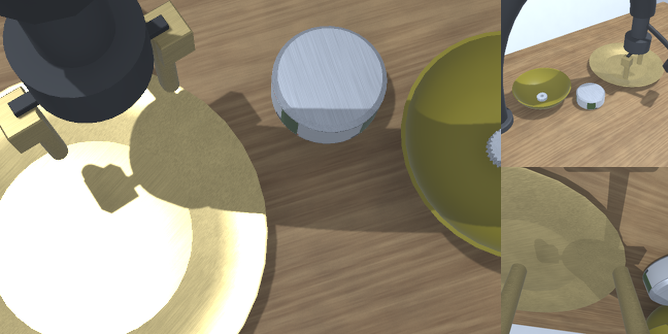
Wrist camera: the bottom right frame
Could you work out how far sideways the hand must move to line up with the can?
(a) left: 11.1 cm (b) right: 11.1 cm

(b) right: 11.1 cm

